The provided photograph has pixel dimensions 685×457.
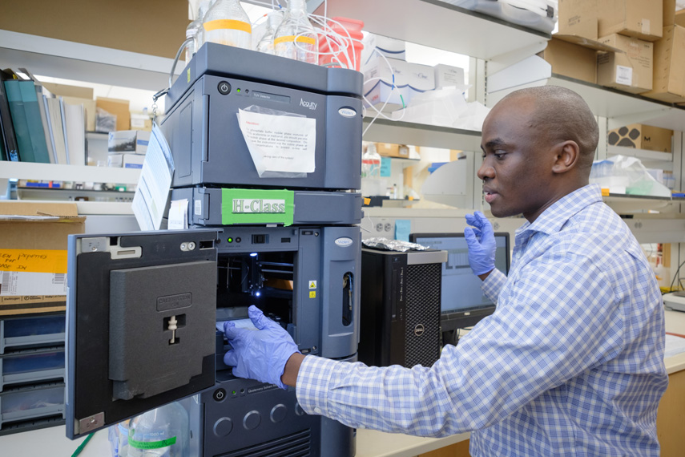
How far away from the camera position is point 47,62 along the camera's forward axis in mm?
1333

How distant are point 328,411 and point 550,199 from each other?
595 millimetres

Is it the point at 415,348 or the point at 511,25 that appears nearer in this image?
the point at 415,348

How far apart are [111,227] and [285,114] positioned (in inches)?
27.7

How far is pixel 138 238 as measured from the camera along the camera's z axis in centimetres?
55

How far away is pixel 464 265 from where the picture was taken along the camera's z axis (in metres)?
1.51

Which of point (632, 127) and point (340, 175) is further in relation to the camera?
point (632, 127)

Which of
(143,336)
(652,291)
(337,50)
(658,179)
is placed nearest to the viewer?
(143,336)

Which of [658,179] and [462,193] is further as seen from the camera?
[658,179]

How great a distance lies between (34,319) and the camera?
1.00m

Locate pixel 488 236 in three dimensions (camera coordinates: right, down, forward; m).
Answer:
(0.49, 0.03, 1.40)

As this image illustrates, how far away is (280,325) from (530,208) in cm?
57

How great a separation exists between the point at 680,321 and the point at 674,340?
47cm

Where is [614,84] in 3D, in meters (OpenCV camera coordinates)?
(1.20, -0.64, 1.82)

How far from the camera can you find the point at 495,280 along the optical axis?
1368 mm

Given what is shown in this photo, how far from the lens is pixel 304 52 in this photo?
0.86m

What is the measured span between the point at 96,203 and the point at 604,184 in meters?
2.15

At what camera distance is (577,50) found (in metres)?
1.74

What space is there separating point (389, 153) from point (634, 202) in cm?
316

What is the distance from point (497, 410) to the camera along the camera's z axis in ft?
2.08

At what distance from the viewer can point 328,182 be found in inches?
30.8

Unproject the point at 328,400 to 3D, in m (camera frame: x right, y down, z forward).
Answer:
(-0.02, 0.28, 0.67)

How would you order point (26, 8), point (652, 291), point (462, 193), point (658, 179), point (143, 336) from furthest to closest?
point (658, 179) → point (462, 193) → point (26, 8) → point (652, 291) → point (143, 336)
